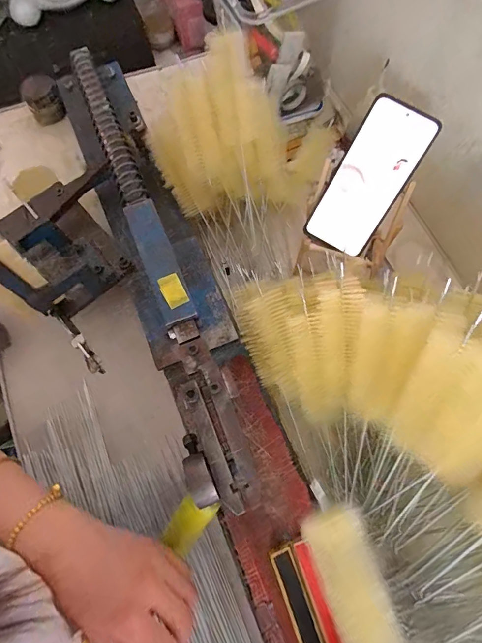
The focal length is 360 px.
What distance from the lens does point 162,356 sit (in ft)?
1.35

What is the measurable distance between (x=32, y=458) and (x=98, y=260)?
24.0 centimetres

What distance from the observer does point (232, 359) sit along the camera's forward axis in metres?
0.41

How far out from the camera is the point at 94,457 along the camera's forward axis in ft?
1.38

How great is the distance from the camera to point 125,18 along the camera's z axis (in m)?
0.81

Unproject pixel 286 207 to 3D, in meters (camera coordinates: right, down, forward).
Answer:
(0.062, -0.158, 0.501)

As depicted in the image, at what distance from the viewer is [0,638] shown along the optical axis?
0.698 feet

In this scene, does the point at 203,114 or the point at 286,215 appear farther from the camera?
the point at 286,215

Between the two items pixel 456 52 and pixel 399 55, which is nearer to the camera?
pixel 456 52

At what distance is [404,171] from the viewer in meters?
0.39

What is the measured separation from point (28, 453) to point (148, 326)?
0.20 meters

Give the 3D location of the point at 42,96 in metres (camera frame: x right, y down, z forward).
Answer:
(-0.302, -0.341, 0.547)

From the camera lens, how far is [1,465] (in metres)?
0.31

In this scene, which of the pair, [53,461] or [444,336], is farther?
[53,461]

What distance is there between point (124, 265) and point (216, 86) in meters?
0.23

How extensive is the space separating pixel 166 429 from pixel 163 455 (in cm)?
2.9

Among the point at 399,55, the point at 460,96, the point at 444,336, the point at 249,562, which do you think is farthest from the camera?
the point at 399,55

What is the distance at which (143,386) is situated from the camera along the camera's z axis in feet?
1.45

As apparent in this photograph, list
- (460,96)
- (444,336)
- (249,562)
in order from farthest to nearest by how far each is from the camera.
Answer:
1. (460,96)
2. (249,562)
3. (444,336)

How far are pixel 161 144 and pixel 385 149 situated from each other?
0.864ft

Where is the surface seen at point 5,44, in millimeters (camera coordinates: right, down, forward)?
(-505, -594, 775)

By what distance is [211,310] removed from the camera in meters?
0.43

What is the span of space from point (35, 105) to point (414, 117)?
53.8 centimetres
